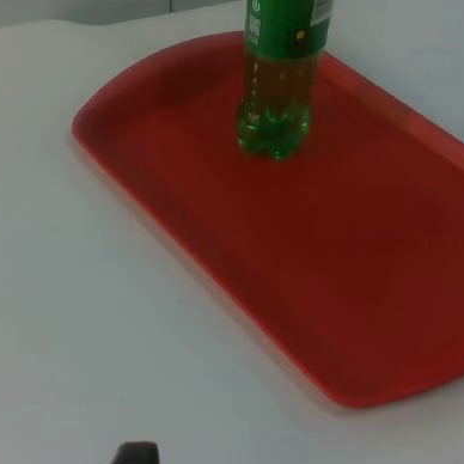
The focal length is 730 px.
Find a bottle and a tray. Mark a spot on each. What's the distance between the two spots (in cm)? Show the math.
Bottle: pixel (287, 20), depth ≈ 50.6 cm
Tray: pixel (391, 258), depth ≈ 53.7 cm
Gap across the image ≈ 18.1 cm
Depth gap = 53.7 - 50.6 = 3.1 cm
Distance = √(gap across the image² + depth gap²) = √(18.1² + 3.1²) = 18.4 cm
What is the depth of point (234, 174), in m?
0.59
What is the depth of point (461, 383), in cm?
47.0
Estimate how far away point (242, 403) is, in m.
0.45
